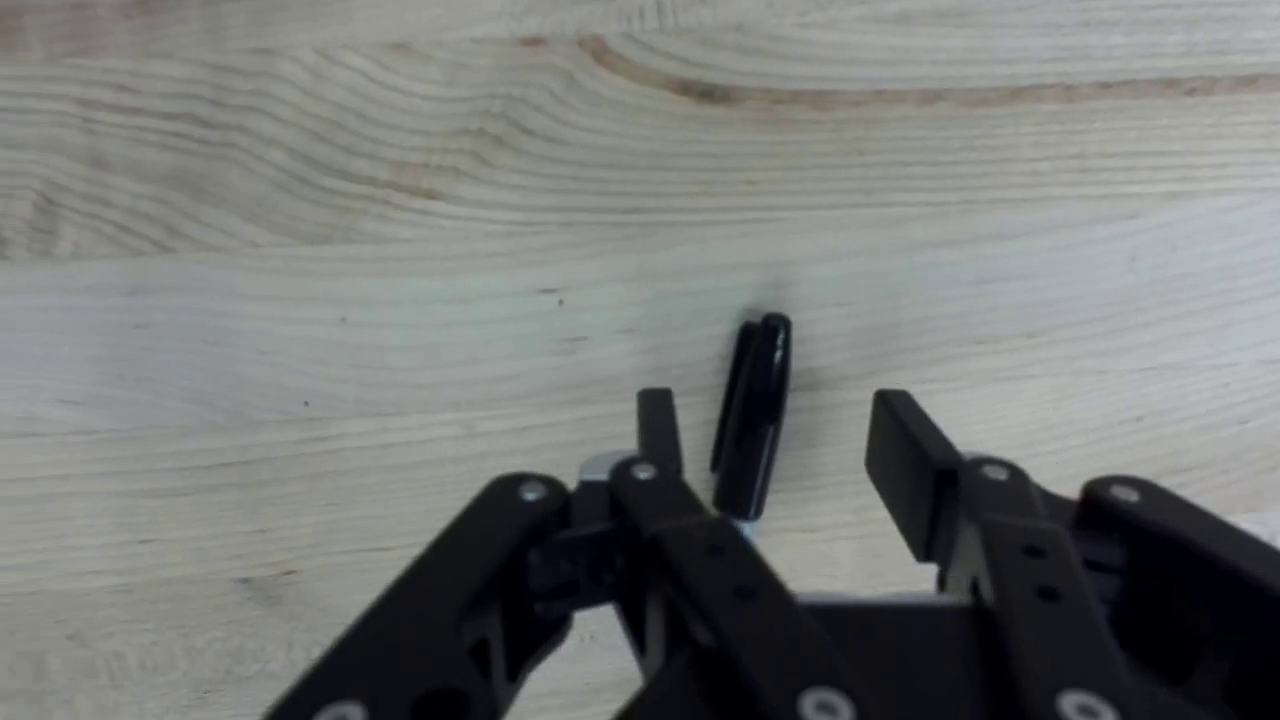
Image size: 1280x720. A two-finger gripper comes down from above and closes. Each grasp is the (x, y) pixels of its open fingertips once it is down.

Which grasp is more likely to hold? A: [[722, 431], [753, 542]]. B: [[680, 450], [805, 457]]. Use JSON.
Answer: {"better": "B", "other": "finger_hits_object"}

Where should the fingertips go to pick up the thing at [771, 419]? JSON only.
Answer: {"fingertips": [[728, 561], [769, 245]]}

